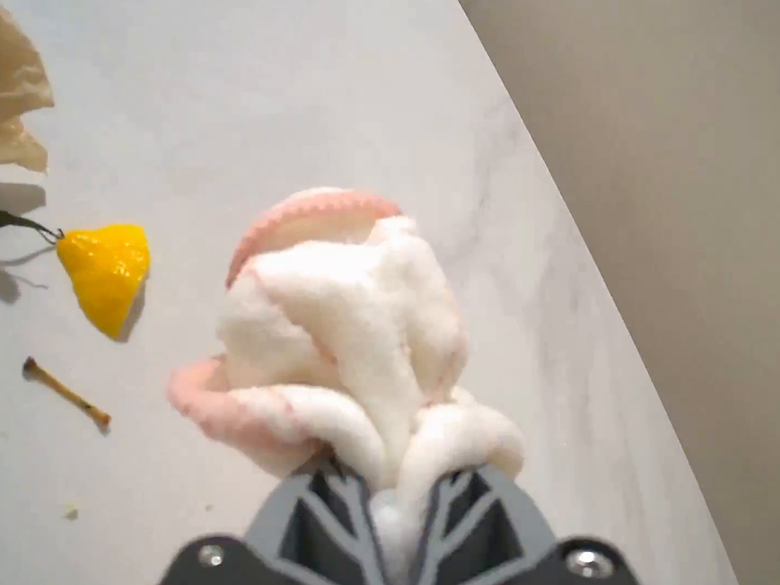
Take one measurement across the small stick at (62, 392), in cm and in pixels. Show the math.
True span ~ 2.8 cm
Opposite edges: (24, 364), (109, 427)
Apparent span = sqrt((109 - 24)**2 + (427 - 364)**2) = 106 px
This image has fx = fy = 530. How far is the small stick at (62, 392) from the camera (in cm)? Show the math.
Distance from the camera = focal length * true span / apparent span = 530 * 2.8 / 106 = 14.0 cm
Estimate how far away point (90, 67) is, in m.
0.192
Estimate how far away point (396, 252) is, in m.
0.109
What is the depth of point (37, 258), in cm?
14.7
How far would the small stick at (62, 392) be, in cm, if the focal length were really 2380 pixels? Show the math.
Distance from the camera = focal length * true span / apparent span = 2380 * 2.8 / 106 = 62.9 cm
